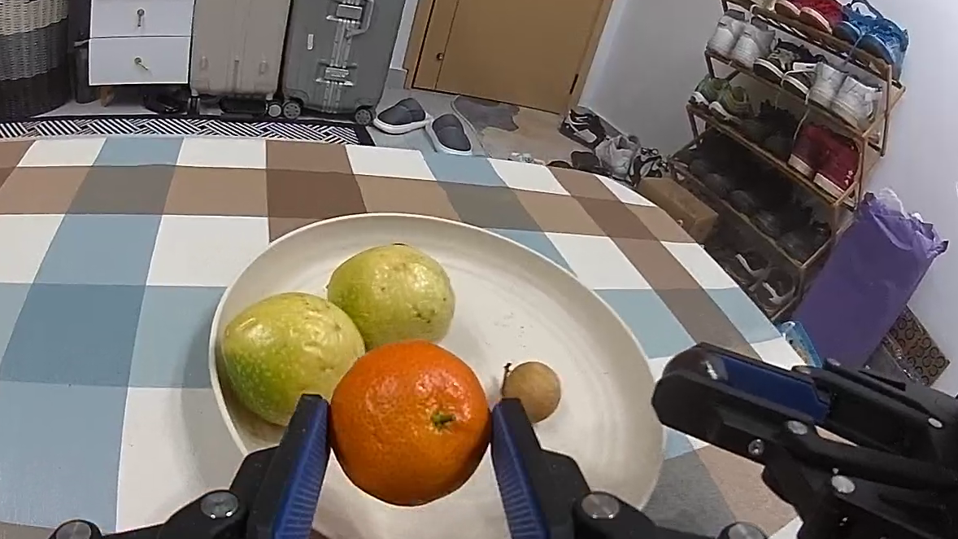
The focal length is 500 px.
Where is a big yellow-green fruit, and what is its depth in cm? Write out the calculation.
Position in the image: (290, 344)
Endpoints: (231, 387), (348, 316)
Size in pixels = sqrt((348 - 231)^2 + (387 - 316)^2) = 137 px
Actual size: about 5.5 cm
Depth = focal length * actual size / size in pixels = 500 * 5.5 / 137 = 20.1 cm
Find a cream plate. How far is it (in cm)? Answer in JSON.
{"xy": [520, 308], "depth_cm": 30.9}
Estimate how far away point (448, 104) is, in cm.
223.2
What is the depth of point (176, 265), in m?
0.277
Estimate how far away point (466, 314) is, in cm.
29.3
